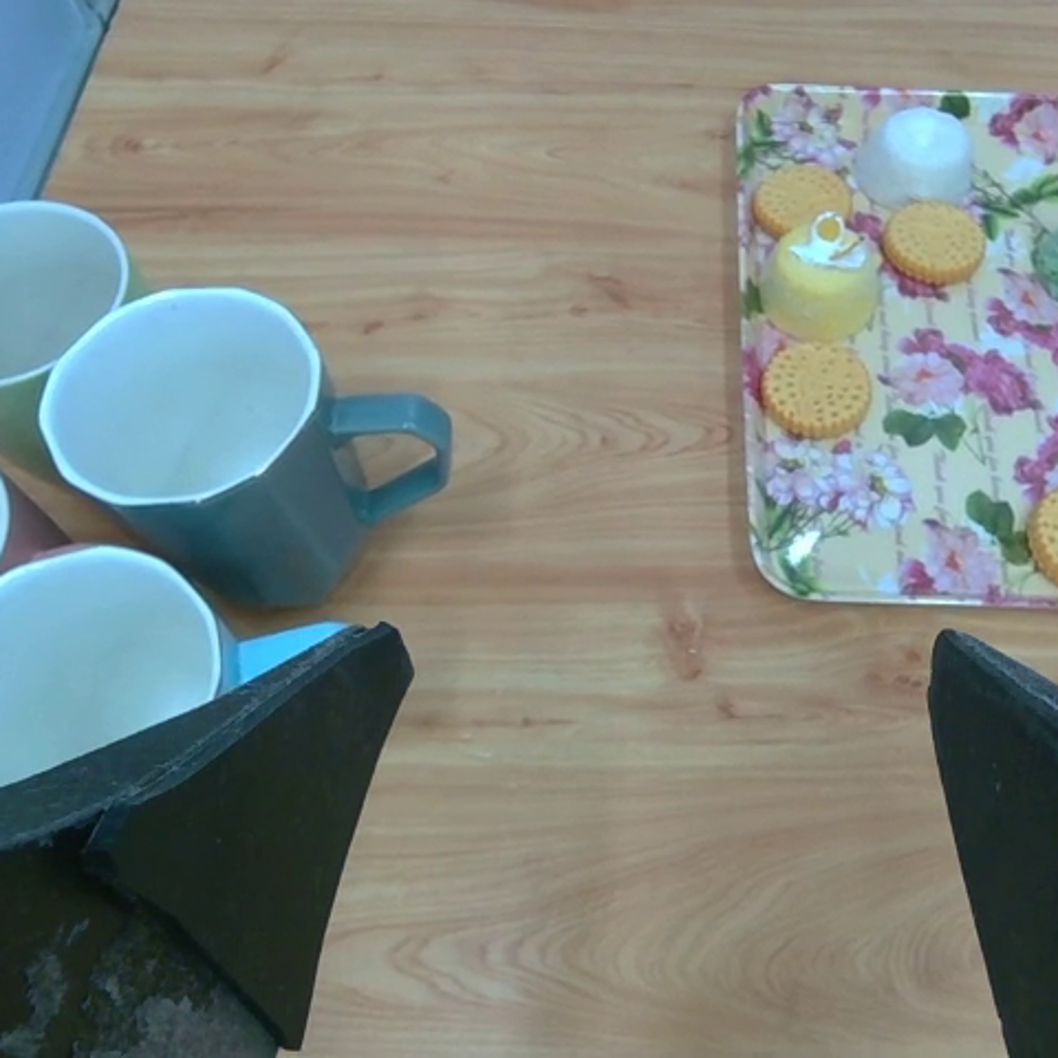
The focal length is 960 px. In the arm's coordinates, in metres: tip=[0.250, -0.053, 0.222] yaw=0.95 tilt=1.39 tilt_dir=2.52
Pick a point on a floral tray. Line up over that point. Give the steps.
Floral tray: pixel (1032, 402)
Going straight down, the gripper lands at: (647, 875)
Gap right in the picture ≈ 0.171 m
Gap up in the picture ≈ 0.205 m
Picture right, in the arm's axes = (cos(yaw), sin(yaw)) = (cos(0.95), sin(0.95)) = (0.582, 0.813)
Picture up, in the arm's axes = (-sin(yaw), cos(yaw)) = (-0.813, 0.582)
Move = gap right × picture right + gap up × picture up = 0.171 × (0.582, 0.813) + 0.205 × (-0.813, 0.582) = (-0.067, 0.258) m
New position = tip + move = (0.250, -0.053) + (-0.067, 0.258) = (0.183, 0.205) m
Distance to move = √((-0.067)² + 0.258²) = 0.267 m
Lined up before moving (within 0.02 m)? 0.267 ≥ 0.02, so no
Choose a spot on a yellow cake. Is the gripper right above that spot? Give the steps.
Yellow cake: pixel (823, 263)
Going straight down, the gripper lands at: (647, 875)
Gap right in the picture ≈ 0.074 m
Gap up in the picture ≈ 0.253 m
Picture right, in the arm's axes = (cos(yaw), sin(yaw)) = (cos(0.95), sin(0.95)) = (0.582, 0.813)
Picture up, in the arm's axes = (-sin(yaw), cos(yaw)) = (-0.813, 0.582)
Move = gap right × picture right + gap up × picture up = 0.074 × (0.582, 0.813) + 0.253 × (-0.813, 0.582) = (-0.163, 0.207) m
New position = tip + move = (0.250, -0.053) + (-0.163, 0.207) = (0.087, 0.154) m
Distance to move = √((-0.163)² + 0.207²) = 0.263 m
Lined up (within 0.02 m)? 0.263 ≥ 0.02, so no
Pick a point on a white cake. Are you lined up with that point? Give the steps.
White cake: pixel (915, 155)
Going straight down, the gripper lands at: (647, 875)
Gap right in the picture ≈ 0.125 m
Gap up in the picture ≈ 0.330 m
Picture right, in the arm's axes = (cos(yaw), sin(yaw)) = (cos(0.95), sin(0.95)) = (0.582, 0.813)
Picture up, in the arm's axes = (-sin(yaw), cos(yaw)) = (-0.813, 0.582)
Move = gap right × picture right + gap up × picture up = 0.125 × (0.582, 0.813) + 0.330 × (-0.813, 0.582) = (-0.196, 0.294) m
New position = tip + move = (0.250, -0.053) + (-0.196, 0.294) = (0.054, 0.241) m
Distance to move = √((-0.196)² + 0.294²) = 0.353 m
Lined up (within 0.02 m)? 0.353 ≥ 0.02, so no
